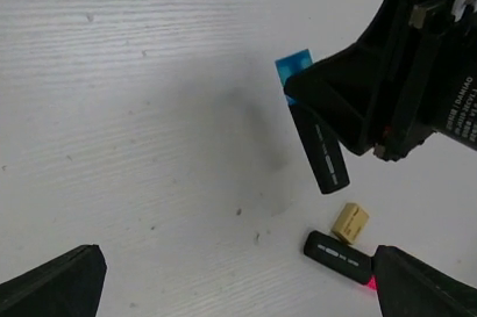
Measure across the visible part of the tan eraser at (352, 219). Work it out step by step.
Real span: about 3.6 cm
Edges: (340, 239), (361, 206)
Apparent span = sqrt((361 - 340)^2 + (239 - 206)^2) = 39 px
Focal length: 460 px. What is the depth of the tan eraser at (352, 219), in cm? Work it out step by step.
Distance from the camera = focal length * real span / apparent span = 460 * 3.6 / 39 = 42.5 cm
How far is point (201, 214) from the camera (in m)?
0.344
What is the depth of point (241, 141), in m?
0.359
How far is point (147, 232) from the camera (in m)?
0.323
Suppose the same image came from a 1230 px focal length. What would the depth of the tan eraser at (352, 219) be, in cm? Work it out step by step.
Distance from the camera = focal length * real span / apparent span = 1230 * 3.6 / 39 = 113.5 cm
